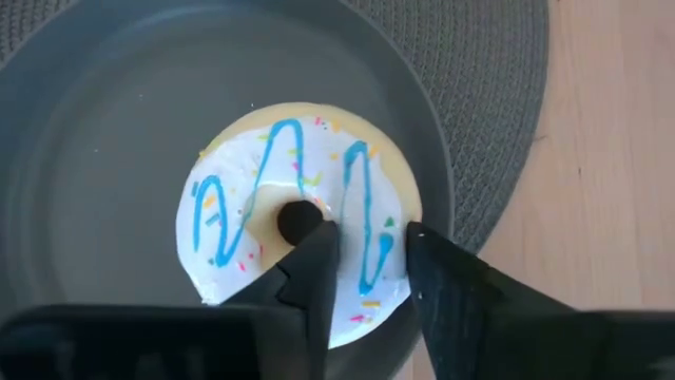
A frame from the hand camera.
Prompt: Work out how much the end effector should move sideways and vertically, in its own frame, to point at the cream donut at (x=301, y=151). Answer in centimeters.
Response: 2.2 centimeters left and 2.9 centimeters up

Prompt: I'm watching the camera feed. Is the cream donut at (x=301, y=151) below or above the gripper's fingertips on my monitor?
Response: above

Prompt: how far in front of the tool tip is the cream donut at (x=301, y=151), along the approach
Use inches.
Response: 0.4 inches

